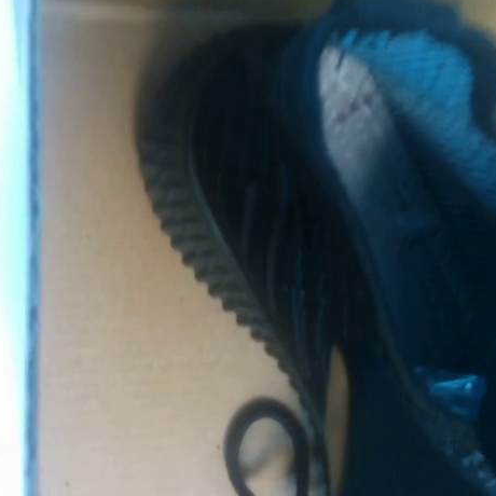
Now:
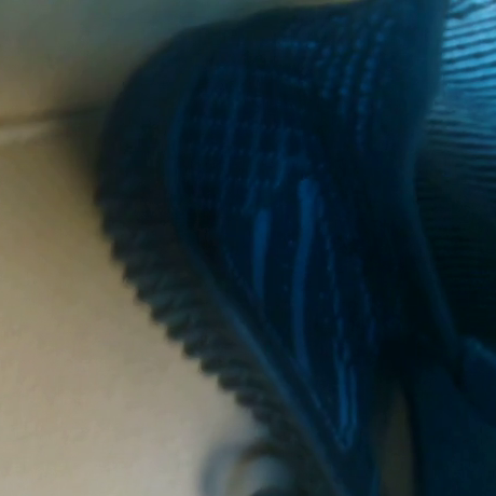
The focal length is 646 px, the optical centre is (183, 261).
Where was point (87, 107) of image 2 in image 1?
out of view
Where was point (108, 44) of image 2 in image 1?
out of view
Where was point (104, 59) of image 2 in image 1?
out of view
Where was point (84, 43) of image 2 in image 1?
out of view
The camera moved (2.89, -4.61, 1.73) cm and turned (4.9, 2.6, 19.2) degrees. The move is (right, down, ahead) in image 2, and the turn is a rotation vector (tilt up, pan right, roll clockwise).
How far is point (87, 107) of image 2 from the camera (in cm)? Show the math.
In image 1: out of view, so can't triangulate
Depth ≈ 21.8 cm
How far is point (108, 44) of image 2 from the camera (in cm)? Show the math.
In image 1: out of view, so can't triangulate
Depth ≈ 22.5 cm
